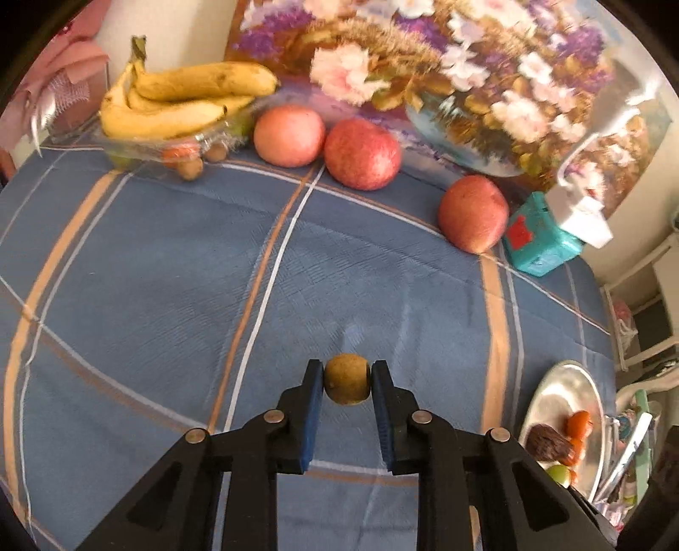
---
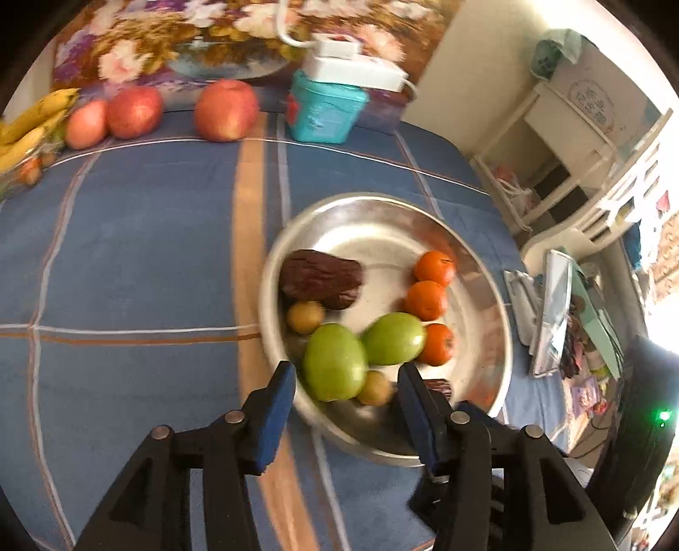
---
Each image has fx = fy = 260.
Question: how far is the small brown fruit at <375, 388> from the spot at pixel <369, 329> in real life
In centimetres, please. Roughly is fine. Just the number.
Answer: 4

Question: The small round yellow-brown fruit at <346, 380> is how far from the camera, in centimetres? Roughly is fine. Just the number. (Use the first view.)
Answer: 11

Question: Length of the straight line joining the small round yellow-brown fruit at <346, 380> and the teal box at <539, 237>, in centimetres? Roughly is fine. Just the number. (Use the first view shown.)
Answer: 27

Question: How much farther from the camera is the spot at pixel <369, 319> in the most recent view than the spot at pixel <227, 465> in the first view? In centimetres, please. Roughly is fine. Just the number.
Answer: 15

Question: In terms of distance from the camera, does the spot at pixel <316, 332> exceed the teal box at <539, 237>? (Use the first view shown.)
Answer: No.

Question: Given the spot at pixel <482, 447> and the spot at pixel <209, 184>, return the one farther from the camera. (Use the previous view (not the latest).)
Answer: spot at pixel <209, 184>

